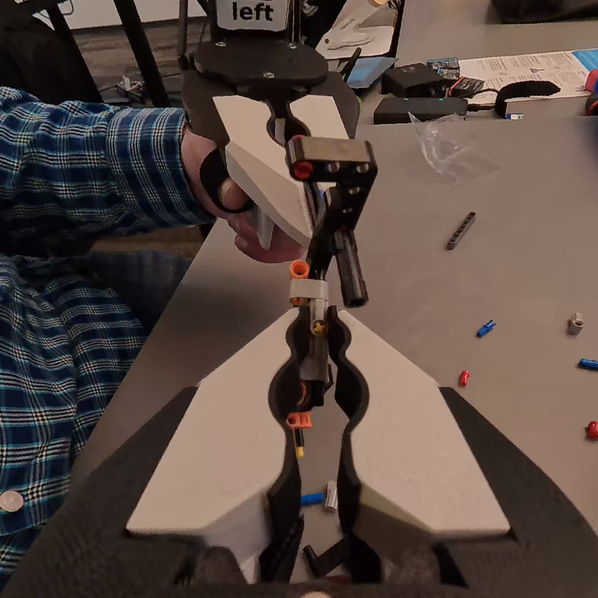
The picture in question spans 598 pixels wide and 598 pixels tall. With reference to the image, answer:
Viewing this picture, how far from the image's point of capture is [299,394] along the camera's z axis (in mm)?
105

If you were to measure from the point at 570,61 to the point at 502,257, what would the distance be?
1.979 ft

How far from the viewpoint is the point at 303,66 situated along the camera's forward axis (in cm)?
23.2

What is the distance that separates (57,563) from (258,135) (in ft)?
0.57

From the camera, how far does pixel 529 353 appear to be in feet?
0.88

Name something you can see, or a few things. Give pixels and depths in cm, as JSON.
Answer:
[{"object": "black beam", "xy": [460, 230], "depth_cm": 36.9}, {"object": "plaid sleeve", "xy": [32, 166], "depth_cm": 30.9}]

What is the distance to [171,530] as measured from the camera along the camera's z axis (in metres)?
0.06

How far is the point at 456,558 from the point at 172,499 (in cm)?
4.8

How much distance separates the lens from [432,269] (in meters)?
0.35

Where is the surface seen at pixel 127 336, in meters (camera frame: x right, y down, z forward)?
(-0.148, 0.036, 0.347)

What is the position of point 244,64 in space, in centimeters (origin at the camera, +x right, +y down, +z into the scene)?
(-2.8, -12.0, 22.5)

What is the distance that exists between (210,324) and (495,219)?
292 mm

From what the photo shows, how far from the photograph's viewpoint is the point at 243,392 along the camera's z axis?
0.09 m

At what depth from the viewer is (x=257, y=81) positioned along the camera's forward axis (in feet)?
0.71

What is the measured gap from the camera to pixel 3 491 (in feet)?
0.59
